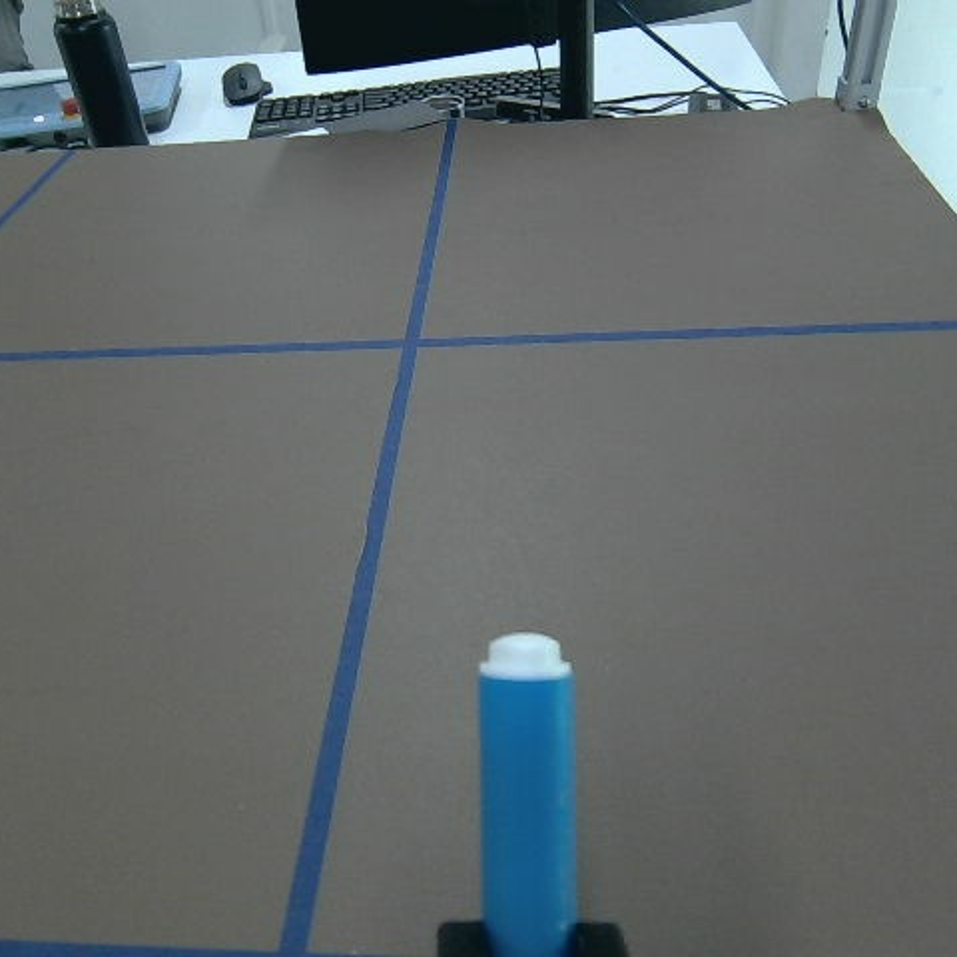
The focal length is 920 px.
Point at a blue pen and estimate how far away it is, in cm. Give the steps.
Location: (525, 678)
Endpoints: (481, 796), (572, 794)
Apparent size = √((572 - 481)² + (796 - 794)²) = 91 px
True size ≈ 1.7 cm
Distance = focal length × true size / apparent size = 920 × 1.7 / 91 = 17.2 cm
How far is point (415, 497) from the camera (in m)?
0.49
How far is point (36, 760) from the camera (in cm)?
37.8
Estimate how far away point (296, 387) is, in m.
0.57
